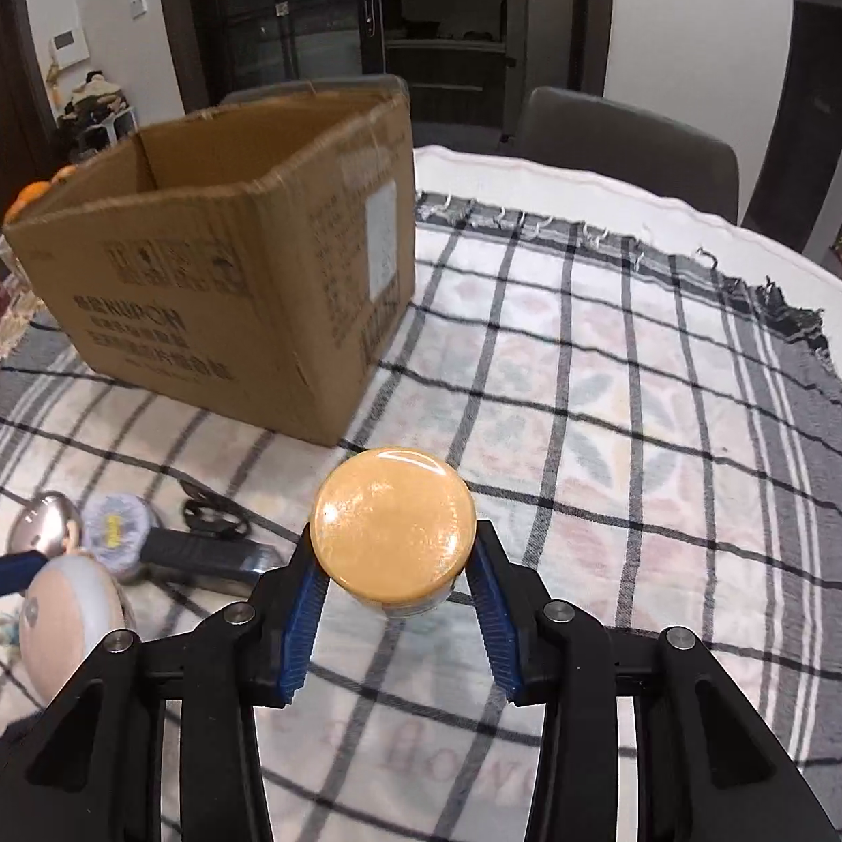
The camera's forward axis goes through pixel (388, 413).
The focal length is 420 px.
(1) Suppose the camera sits at the origin with axes x right, y up, z backward. Where, in mm, is the small orange-lidded jar?
Solution: [-1, -21, -96]
